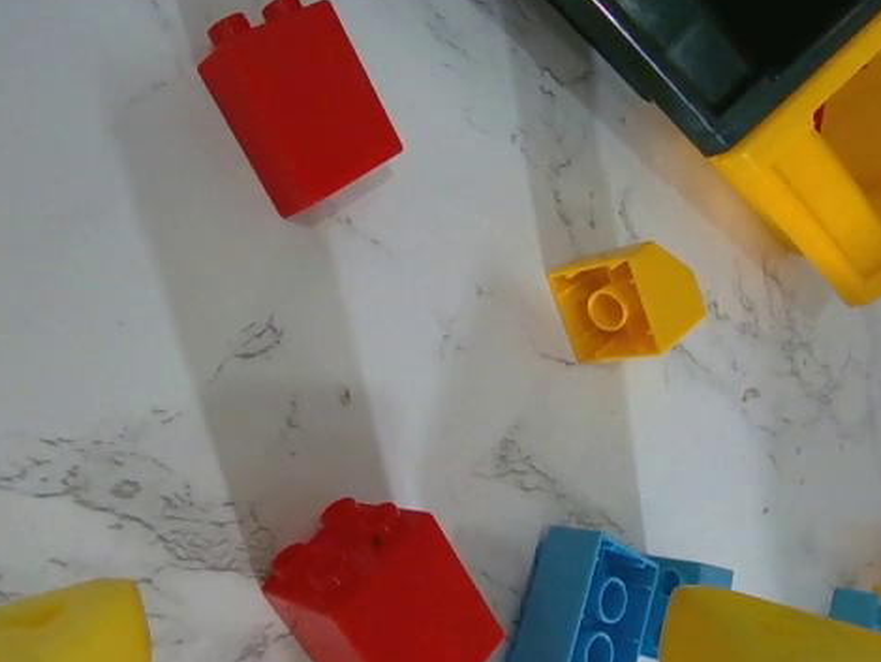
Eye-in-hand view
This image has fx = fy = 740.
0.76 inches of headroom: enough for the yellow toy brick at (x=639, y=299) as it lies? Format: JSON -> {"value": false}
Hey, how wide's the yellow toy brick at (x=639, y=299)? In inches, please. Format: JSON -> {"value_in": 1.6}
